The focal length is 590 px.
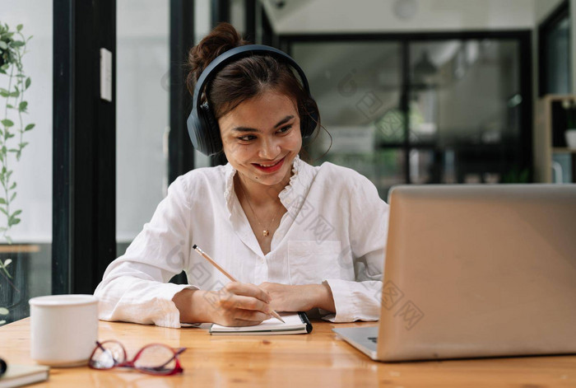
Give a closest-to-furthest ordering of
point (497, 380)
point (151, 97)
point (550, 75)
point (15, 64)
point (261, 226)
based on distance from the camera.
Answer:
point (497, 380), point (15, 64), point (261, 226), point (151, 97), point (550, 75)

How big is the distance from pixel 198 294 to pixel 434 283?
554 millimetres

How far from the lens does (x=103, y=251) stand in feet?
5.60

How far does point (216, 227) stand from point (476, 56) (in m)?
5.13

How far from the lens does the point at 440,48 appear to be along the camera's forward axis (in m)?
6.12

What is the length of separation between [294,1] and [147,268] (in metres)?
5.12

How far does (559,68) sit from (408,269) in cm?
553

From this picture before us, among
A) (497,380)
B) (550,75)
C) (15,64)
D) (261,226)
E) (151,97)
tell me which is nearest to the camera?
(497,380)

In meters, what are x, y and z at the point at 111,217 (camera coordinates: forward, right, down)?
(1.76, -0.52, 0.07)

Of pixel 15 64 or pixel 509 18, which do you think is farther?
pixel 509 18

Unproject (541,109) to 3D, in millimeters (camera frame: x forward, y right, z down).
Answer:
(5629, 2395, -795)

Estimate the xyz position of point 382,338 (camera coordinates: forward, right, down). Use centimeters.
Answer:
(86, 14, 21)

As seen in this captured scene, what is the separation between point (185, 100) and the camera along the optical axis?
2.68 meters

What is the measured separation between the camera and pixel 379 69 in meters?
6.17

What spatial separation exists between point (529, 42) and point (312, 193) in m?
5.27

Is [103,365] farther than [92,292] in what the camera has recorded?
No

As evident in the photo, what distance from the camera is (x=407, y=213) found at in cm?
82

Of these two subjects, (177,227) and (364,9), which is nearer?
(177,227)

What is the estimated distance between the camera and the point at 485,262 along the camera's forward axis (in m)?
0.84

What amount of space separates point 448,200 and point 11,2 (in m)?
1.08

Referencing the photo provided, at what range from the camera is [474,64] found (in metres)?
6.03

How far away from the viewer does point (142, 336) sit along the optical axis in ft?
3.63

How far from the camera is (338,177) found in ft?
5.39
